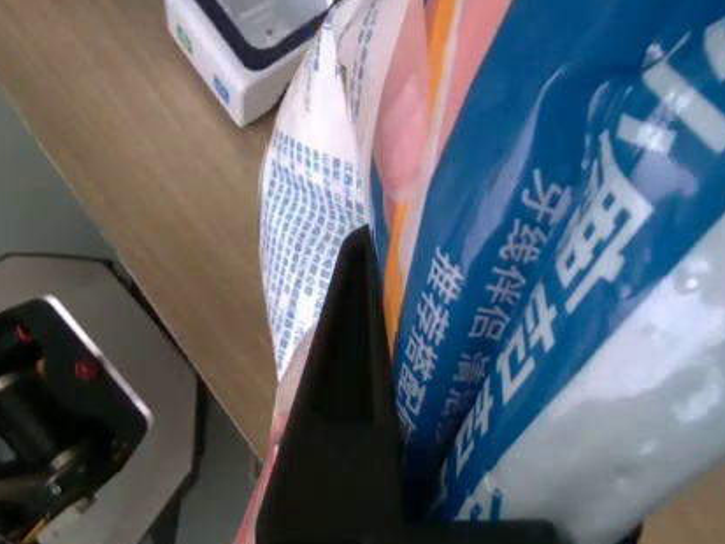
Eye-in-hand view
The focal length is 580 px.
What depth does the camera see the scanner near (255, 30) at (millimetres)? It's roughly 364 mm from the lens.
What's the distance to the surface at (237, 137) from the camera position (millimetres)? It's 408 mm away.
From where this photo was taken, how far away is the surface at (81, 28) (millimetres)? It's about 406 mm away.
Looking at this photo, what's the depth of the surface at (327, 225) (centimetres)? About 12.6 cm.
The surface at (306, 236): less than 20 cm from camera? yes
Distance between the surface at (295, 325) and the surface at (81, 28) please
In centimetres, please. Estimated: 37.8 cm.
